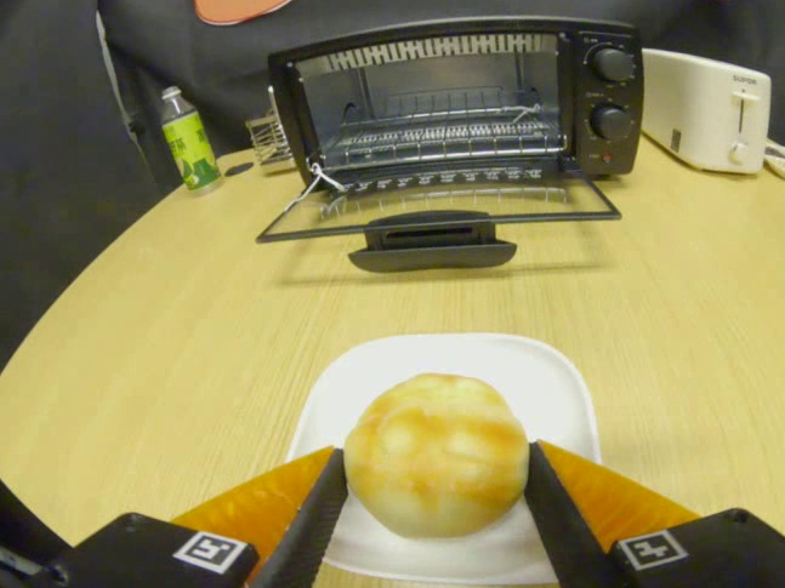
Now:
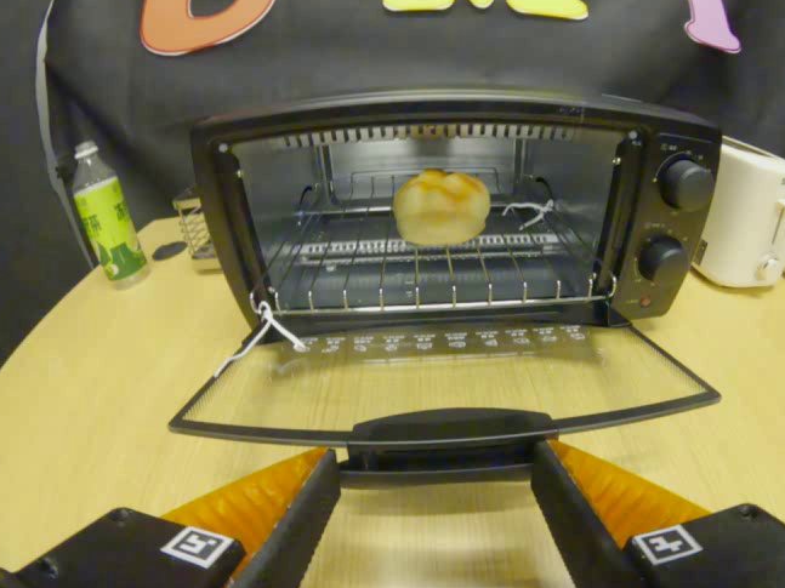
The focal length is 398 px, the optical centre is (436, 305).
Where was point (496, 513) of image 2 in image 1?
[469, 281]
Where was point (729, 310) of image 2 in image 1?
[712, 191]
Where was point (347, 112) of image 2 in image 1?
[369, 36]
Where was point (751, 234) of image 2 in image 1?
[716, 122]
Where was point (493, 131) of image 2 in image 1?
[460, 40]
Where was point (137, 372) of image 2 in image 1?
[215, 236]
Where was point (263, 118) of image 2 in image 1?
[315, 45]
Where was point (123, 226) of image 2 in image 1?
[203, 146]
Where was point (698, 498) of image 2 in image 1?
[647, 290]
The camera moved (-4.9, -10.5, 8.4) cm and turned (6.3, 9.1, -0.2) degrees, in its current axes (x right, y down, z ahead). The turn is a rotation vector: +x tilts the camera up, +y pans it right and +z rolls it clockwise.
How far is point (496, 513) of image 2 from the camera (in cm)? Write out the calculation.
Same point in image 1: (469, 281)
Lens distortion: too large to triangulate
Depth ≈ 16.7 cm
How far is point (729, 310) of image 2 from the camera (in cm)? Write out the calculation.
Same point in image 1: (712, 191)
Lens distortion: too large to triangulate
Depth ≈ 29.4 cm
